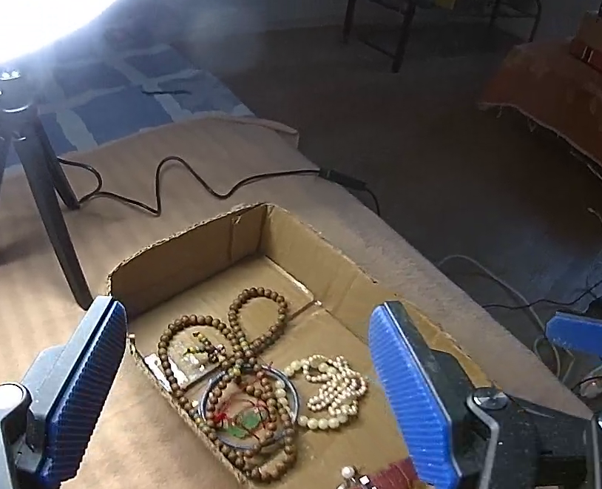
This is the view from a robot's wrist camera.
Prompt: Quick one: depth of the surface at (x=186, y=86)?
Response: 68.8 cm

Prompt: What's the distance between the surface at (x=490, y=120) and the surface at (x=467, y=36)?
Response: 111.6 cm

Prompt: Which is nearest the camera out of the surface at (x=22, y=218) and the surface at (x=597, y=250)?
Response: The surface at (x=22, y=218)

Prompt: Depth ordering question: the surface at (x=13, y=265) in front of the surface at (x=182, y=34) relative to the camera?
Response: Yep

